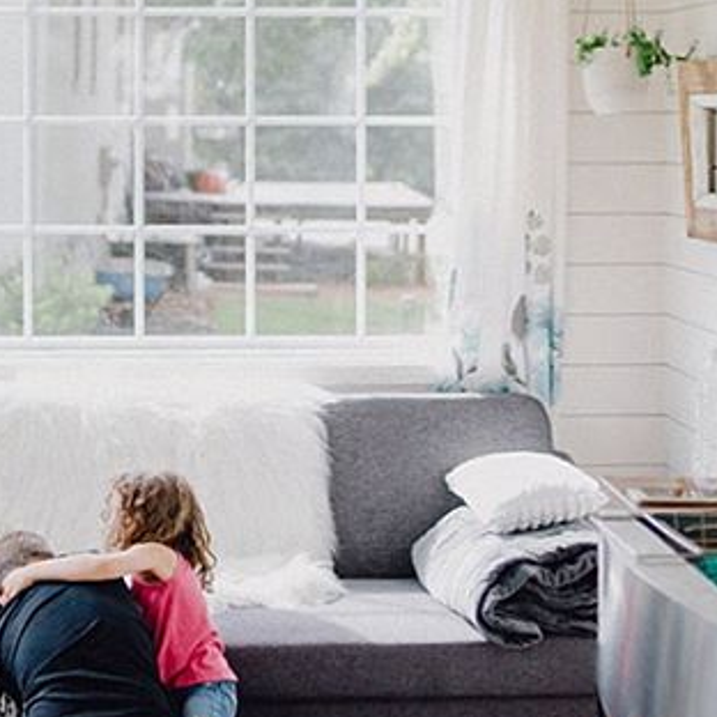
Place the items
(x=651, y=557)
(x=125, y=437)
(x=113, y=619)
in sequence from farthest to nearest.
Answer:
(x=125, y=437)
(x=113, y=619)
(x=651, y=557)

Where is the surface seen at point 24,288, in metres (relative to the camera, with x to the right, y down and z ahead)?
(-0.90, -0.19, 5.42)

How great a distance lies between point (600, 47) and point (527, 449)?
1016 millimetres

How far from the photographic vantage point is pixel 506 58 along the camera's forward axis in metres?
5.26

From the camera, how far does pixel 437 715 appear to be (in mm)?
4364

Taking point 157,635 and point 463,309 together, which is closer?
point 157,635

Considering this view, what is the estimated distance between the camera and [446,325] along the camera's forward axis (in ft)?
17.4

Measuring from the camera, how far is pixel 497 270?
5.27 m

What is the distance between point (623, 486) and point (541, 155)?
224 cm

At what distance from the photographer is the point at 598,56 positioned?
16.7ft

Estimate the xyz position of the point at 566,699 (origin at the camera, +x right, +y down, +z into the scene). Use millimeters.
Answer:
(441, 725, 4378)

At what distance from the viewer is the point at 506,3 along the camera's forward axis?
5.25 meters

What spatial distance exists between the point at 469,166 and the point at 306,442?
85 cm

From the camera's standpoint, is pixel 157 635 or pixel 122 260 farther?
pixel 122 260

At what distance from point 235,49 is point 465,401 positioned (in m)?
1.17

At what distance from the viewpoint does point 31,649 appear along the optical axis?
156 inches

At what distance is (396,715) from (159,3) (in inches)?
83.4

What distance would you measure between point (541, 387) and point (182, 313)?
0.99 meters

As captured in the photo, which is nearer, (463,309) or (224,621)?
(224,621)

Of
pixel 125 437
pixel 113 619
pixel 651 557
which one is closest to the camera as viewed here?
pixel 651 557

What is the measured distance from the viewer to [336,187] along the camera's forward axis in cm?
552

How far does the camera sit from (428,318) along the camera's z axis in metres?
5.53

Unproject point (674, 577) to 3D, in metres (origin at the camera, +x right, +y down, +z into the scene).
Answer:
(0.38, 0.27, 2.50)
